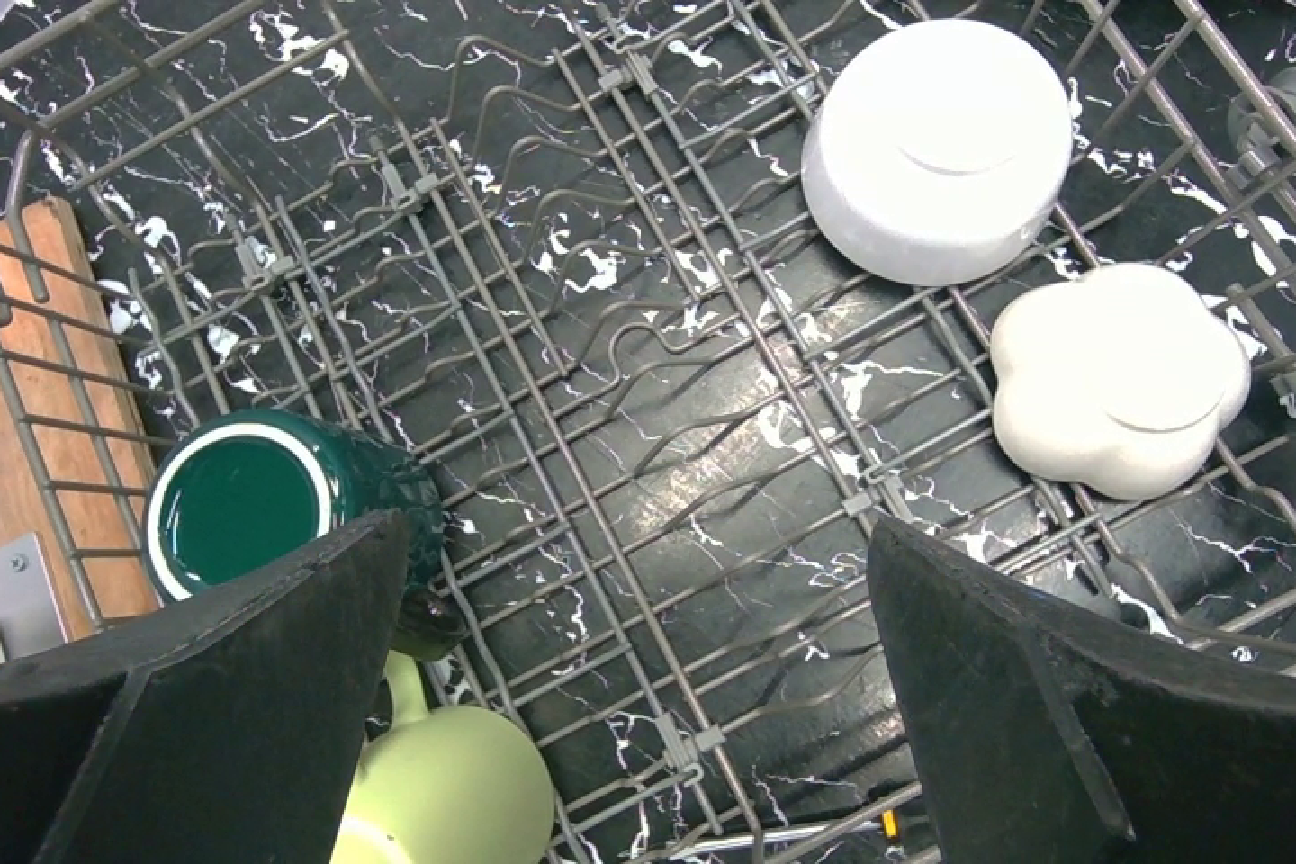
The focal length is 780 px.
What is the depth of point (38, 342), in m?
0.396
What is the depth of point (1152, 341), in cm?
28.4
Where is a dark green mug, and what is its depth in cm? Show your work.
Position in the image: (270, 476)
Edge pixels: (148, 509), (437, 490)
Span in the image = √((437 - 148)² + (509 - 490)²) = 290 px
Physical span ≈ 11.1 cm
Distance from the camera = focal length × physical span / span in the image = 780 × 11.1 / 290 = 29.9 cm
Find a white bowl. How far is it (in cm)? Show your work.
Position in the image: (938, 144)
Edge pixels: (827, 95), (1051, 207)
Span in the image = √((1051 - 827)² + (207 - 95)²) = 250 px
Physical span ≈ 10.0 cm
Distance from the camera = focal length × physical span / span in the image = 780 × 10.0 / 250 = 31.2 cm
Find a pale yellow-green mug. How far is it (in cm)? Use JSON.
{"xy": [450, 796], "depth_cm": 26.9}
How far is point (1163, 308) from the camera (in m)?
0.287
